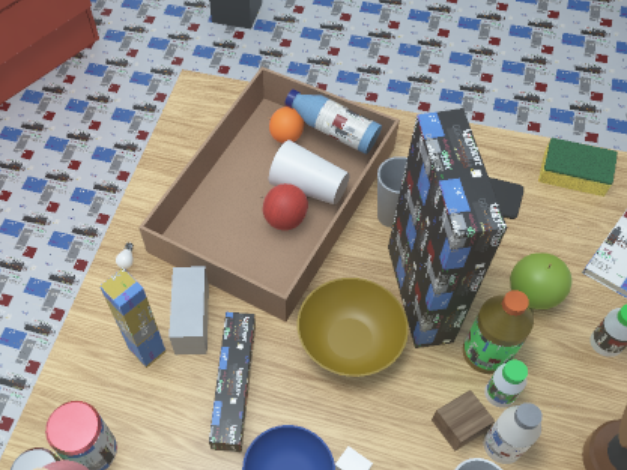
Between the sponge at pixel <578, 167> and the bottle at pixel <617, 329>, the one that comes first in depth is the bottle.
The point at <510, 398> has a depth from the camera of 105 centimeters.
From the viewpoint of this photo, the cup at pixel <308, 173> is 120 centimeters away.
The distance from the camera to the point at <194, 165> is 122 centimeters.
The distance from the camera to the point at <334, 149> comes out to 132 centimeters.
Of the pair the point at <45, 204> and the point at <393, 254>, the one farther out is the point at <45, 204>.
